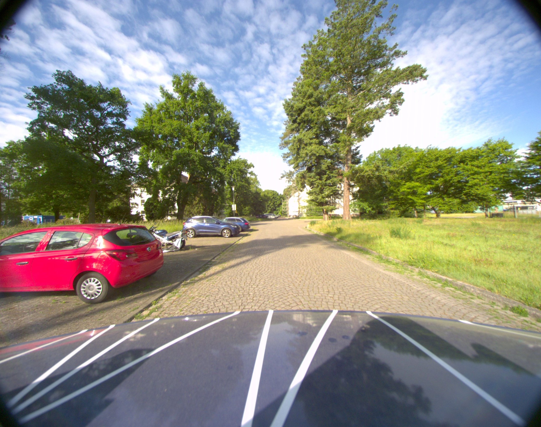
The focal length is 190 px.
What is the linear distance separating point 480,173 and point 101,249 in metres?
35.2

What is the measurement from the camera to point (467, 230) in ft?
38.4

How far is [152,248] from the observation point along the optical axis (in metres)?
4.70

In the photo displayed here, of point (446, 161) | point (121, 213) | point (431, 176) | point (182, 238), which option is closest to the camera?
point (182, 238)

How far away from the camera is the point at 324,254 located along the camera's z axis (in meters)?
7.86

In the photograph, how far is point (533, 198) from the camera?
812 inches

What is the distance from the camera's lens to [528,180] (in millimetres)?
18815

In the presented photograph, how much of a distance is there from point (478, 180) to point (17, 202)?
218 feet

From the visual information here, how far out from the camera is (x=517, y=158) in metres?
21.8

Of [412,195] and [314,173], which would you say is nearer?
[314,173]

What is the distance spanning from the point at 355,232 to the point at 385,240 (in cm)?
284

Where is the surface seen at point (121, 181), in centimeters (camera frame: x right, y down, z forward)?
(-1650, -376, 2085)

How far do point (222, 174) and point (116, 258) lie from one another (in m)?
30.4

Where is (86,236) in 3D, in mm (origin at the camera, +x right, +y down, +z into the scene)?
(-3677, 409, 3785)

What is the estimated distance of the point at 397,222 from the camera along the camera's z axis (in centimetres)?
1818

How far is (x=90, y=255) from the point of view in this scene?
3.58 metres

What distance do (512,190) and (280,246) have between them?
111 ft

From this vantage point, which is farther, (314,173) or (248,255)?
(314,173)

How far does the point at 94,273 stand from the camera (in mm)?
3493

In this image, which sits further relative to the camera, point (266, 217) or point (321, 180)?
point (266, 217)

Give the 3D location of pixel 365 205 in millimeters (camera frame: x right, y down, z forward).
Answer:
(11589, -1244, 23435)

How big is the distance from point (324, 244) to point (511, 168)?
1045 inches

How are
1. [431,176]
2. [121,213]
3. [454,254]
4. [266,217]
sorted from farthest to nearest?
[266,217] > [121,213] > [431,176] > [454,254]
